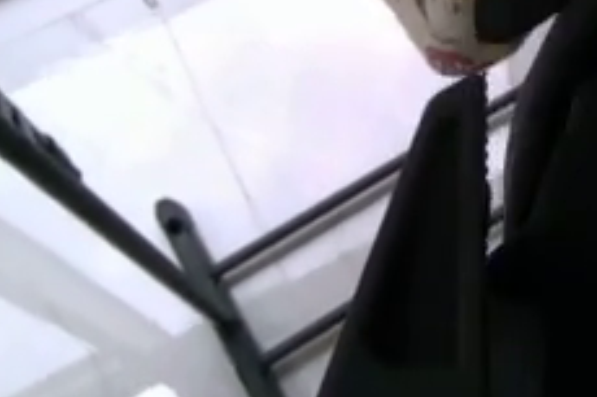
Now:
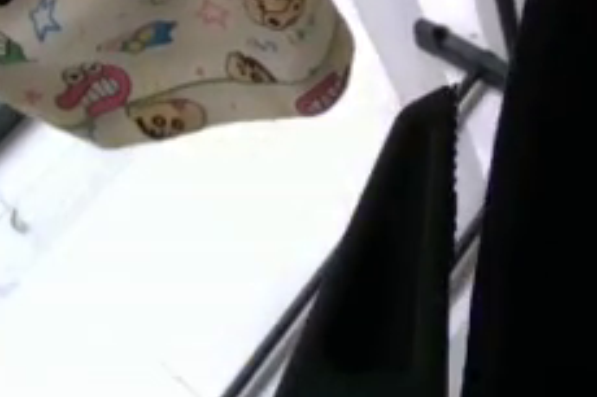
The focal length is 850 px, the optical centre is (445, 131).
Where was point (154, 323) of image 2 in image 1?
[241, 136]
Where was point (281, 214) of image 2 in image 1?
[391, 86]
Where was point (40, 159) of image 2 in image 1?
out of view
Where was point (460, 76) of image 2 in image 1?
out of view
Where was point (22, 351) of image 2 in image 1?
[114, 112]
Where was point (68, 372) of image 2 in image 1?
[149, 148]
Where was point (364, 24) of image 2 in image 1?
out of view
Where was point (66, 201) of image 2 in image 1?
out of view
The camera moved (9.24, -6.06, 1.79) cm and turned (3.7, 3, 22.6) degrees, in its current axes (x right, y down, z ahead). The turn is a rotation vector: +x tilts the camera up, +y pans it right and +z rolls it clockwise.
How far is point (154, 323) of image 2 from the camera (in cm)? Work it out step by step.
Match in image 1: (241, 136)
Lens distortion: small
Corrected for the turn = (241, 136) rotated by (-3.7, -3, -22.6) degrees = (222, 278)
Disparity in x = 222 - 154 = 68 px
Pixels from centre = 222 - 445 = -223 px
Depth = (focal length * move right - pixels from centre * move ahead) / disparity = (850 * 9.24 - (-223) * 1.79) / 68 = (7854 - (-399.17)) / 68 = 8253.17 / 68 = 121.4 cm
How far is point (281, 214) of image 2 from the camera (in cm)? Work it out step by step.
Match in image 1: (391, 86)
Lens distortion: small
Corrected for the turn = (391, 86) rotated by (-3.7, -3, -22.6) degrees = (345, 172)
Disparity in x = 345 - 281 = 64 px
Pixels from centre = 345 - 445 = -100 px
Depth = (focal length * move right - pixels from centre * move ahead) / disparity = (850 * 9.24 - (-100) * 1.79) / 64 = (7854 - (-179)) / 64 = 8033 / 64 = 125.5 cm
